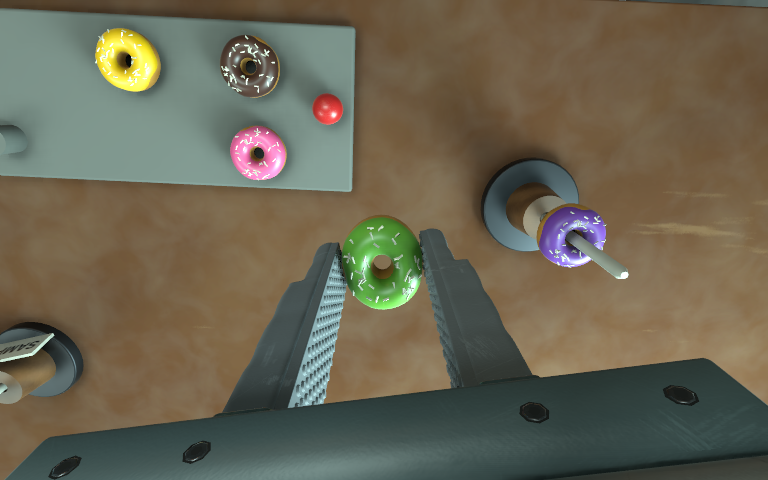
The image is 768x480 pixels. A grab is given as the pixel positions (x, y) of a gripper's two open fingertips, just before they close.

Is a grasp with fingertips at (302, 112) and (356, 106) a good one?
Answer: Yes

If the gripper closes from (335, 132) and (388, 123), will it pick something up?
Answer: No

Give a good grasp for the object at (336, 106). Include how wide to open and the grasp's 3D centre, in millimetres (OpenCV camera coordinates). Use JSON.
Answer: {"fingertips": [[324, 80], [333, 135]], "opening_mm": 45, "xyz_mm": [-47, -113, 346]}

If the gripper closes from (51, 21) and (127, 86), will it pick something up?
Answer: No

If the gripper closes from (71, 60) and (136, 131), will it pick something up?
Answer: No

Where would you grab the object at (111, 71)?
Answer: [[132, 16], [136, 103]]

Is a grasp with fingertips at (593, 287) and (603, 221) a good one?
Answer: Yes

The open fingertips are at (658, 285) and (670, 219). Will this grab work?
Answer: No

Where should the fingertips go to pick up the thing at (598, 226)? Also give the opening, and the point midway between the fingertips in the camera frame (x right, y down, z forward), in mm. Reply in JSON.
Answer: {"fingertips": [[579, 272], [612, 236]], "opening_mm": 30, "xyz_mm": [136, 10, 258]}

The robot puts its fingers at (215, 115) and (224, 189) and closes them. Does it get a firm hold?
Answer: No

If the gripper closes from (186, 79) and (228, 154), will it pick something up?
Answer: No

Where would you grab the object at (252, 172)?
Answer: [[243, 114], [278, 187]]

